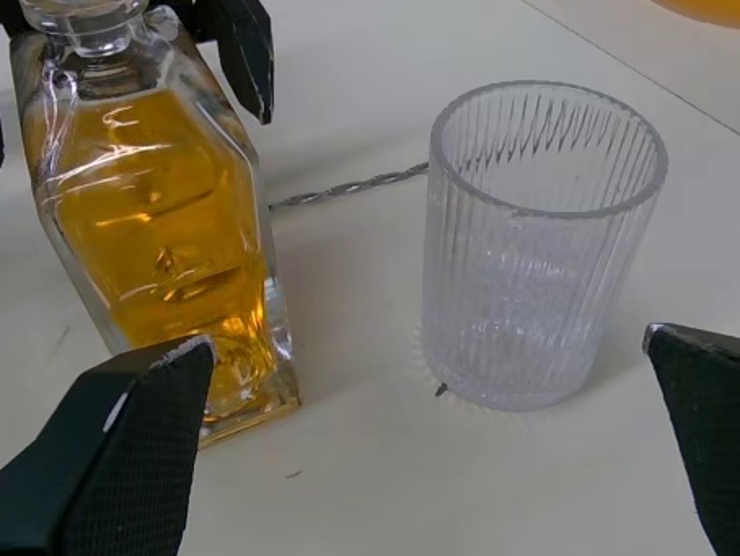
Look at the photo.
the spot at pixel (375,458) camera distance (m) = 0.215
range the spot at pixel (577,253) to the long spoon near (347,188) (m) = 0.164
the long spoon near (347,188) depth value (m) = 0.315
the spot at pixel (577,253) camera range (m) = 0.170
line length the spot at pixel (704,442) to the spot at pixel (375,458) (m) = 0.141
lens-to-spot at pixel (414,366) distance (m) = 0.242
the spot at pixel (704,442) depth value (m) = 0.087
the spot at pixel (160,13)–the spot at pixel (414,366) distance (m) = 0.145
